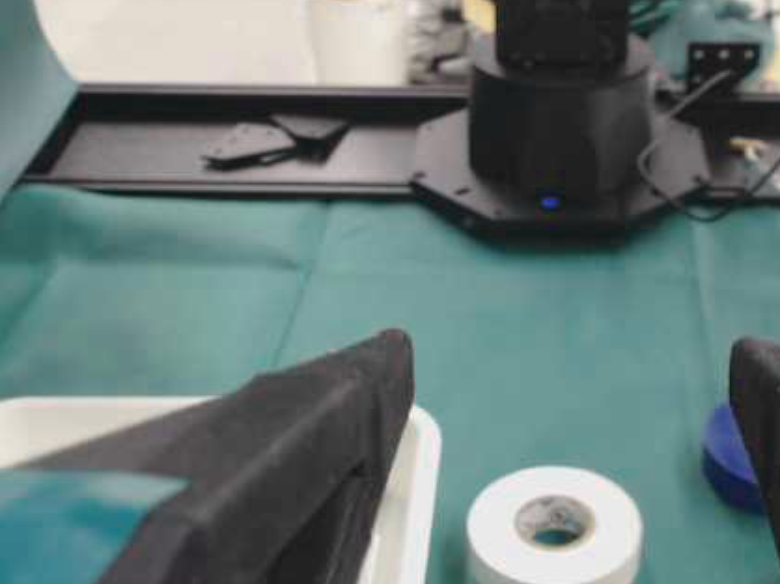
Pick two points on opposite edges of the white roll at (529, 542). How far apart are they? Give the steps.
True span ~ 7.4 cm
Opposite edges: (469, 542), (640, 542)
Apparent span = 640 - 469 = 171 px
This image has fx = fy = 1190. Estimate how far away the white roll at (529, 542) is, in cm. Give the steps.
Distance from the camera = focal length * true span / apparent span = 1190 * 7.4 / 171 = 51.5 cm
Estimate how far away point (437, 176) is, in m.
0.834
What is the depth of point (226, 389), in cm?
65.3
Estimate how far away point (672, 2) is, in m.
1.014
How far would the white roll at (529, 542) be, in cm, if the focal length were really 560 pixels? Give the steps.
Distance from the camera = focal length * true span / apparent span = 560 * 7.4 / 171 = 24.2 cm
